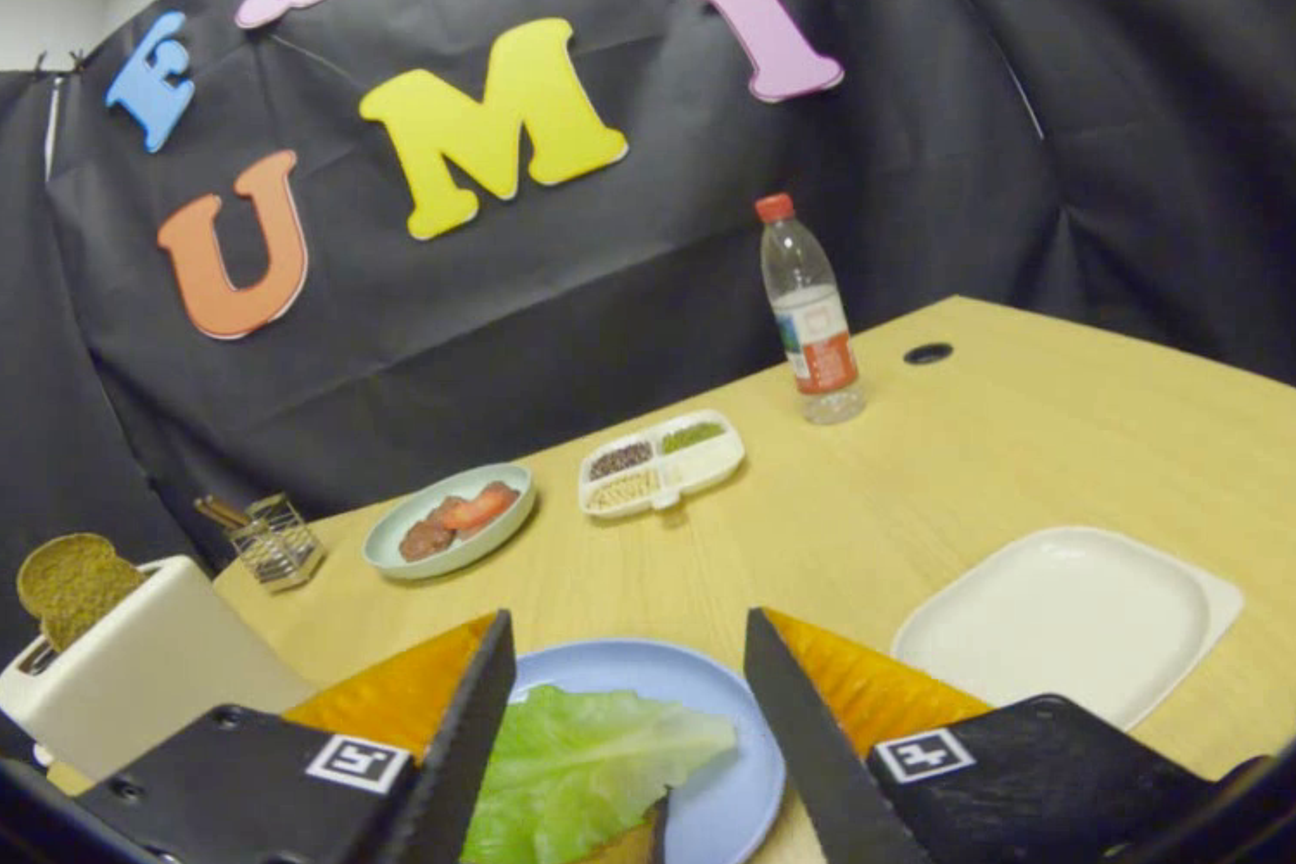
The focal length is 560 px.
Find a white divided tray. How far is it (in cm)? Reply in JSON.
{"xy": [669, 476], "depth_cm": 49.7}
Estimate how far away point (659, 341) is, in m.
0.830
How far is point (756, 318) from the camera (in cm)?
84.3
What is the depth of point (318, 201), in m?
0.742
